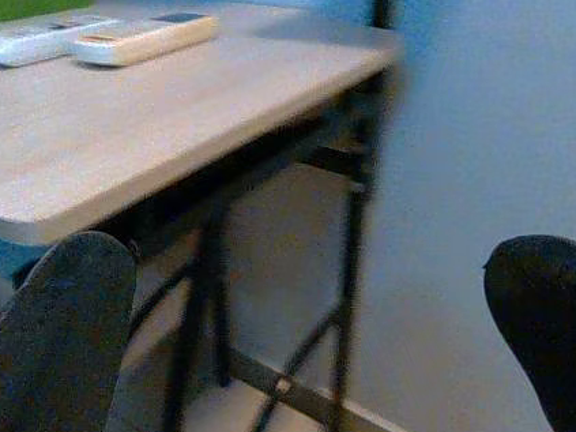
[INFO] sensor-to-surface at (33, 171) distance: 301 mm
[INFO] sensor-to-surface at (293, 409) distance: 974 mm
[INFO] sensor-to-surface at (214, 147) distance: 344 mm
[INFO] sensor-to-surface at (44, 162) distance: 308 mm
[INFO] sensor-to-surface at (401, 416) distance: 864 mm
